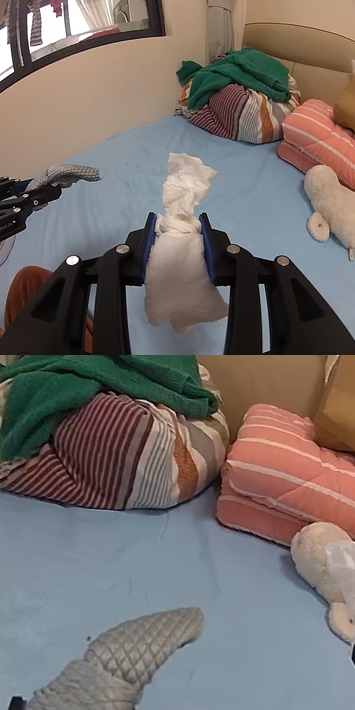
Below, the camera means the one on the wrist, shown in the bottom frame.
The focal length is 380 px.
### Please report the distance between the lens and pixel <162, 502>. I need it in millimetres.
Around 745 millimetres.

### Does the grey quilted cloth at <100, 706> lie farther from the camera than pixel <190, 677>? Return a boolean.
false

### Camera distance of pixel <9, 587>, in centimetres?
That's 49.9 centimetres.

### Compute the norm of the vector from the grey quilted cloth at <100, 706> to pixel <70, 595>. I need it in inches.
I get 17.2 inches.

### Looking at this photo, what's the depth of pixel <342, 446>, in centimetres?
I'd estimate 67.5 centimetres.

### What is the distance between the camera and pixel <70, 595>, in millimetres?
Around 507 millimetres.

